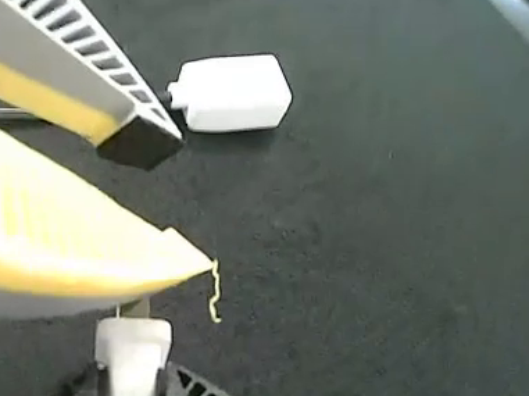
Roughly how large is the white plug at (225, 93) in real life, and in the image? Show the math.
Physical size ≈ 5.4 cm
Opposite edges: (171, 97), (289, 90)
Size in pixels = √((289 − 171)² + (97 − 90)²) = 118 px
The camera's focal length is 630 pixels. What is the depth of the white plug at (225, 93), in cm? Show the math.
Depth = focal length × physical size ÷ size in pixels = 630 × 5.4 ÷ 118 = 28.8 cm
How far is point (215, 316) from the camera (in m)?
0.26
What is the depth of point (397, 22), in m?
0.37
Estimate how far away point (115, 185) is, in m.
0.27
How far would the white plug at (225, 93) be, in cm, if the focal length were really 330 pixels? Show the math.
Depth = focal length × physical size ÷ size in pixels = 330 × 5.4 ÷ 118 = 15.1 cm
